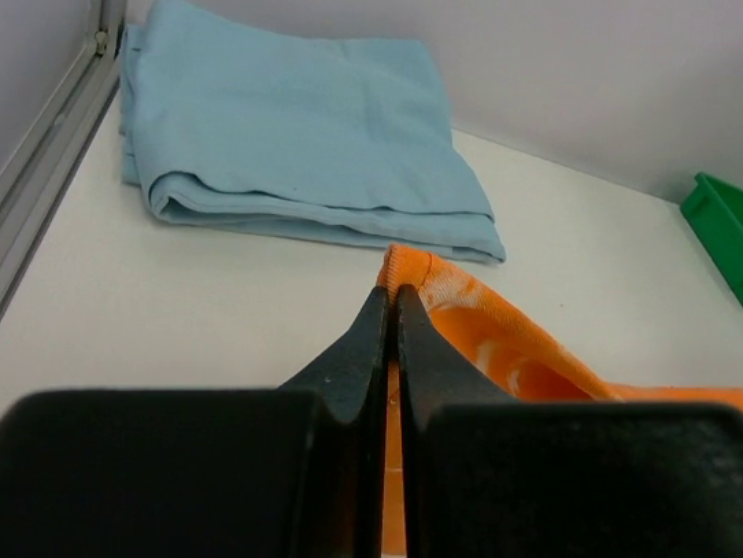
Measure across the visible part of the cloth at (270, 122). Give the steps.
True size ≈ 31.8 cm
Endpoints: (122, 103), (451, 146)
Apparent size = √((451 - 122)² + (146 - 103)²) = 332 px
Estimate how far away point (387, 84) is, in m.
0.569
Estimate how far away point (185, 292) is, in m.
0.361
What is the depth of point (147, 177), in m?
0.372
